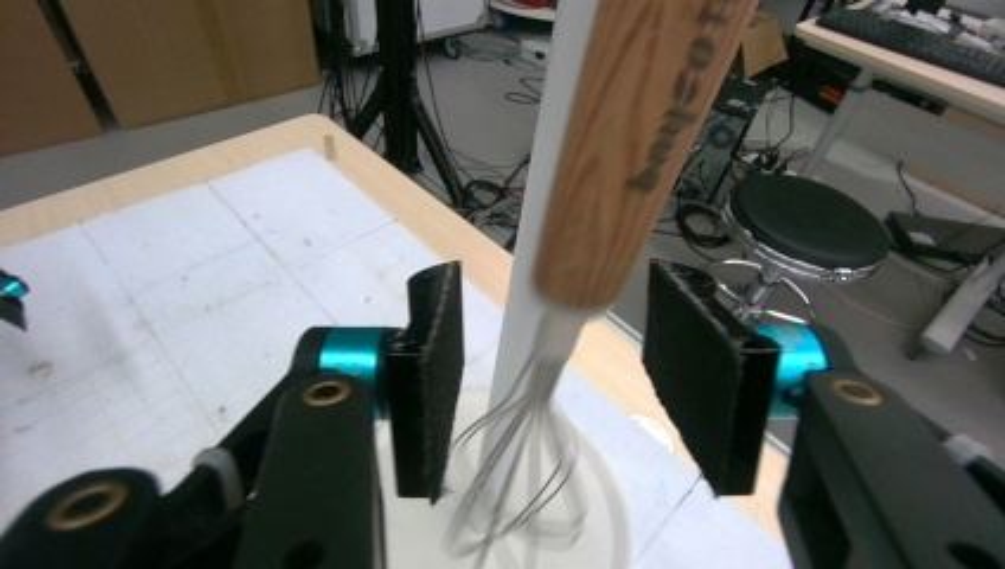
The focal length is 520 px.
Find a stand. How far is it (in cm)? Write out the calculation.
Pixel: (397, 100)
Edges: (348, 120), (422, 102)
Apparent size = sqrt((422 - 348)**2 + (120 - 102)**2) = 76 px
Actual size ~ 23.6 cm
Depth = focal length * actual size / apparent size = 520 * 23.6 / 76 = 161.5 cm
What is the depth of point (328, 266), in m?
0.53
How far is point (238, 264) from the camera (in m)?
0.52
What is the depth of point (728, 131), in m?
1.60
